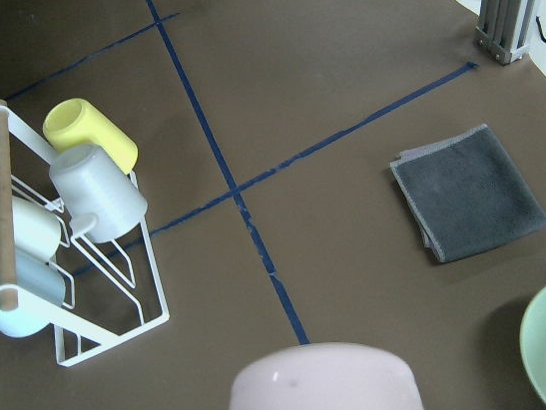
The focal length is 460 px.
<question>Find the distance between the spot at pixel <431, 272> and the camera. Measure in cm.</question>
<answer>46.9 cm</answer>
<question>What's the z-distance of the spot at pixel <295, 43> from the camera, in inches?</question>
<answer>27.2 in</answer>
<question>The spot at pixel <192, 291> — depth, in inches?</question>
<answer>21.0 in</answer>
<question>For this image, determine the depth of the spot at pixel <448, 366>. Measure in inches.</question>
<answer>16.6 in</answer>
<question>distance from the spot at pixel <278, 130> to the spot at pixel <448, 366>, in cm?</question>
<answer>35.1 cm</answer>
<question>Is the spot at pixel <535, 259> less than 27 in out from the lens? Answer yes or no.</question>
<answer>yes</answer>
